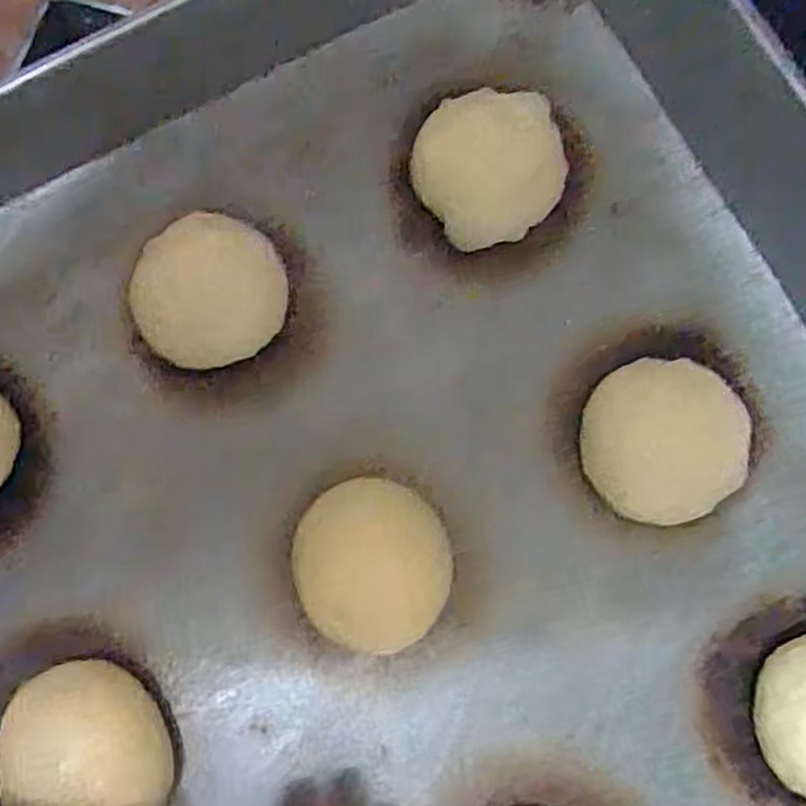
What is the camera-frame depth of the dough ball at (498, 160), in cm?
32.3
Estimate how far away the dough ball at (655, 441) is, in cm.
30.5
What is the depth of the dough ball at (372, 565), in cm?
30.7
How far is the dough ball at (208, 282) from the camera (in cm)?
31.7
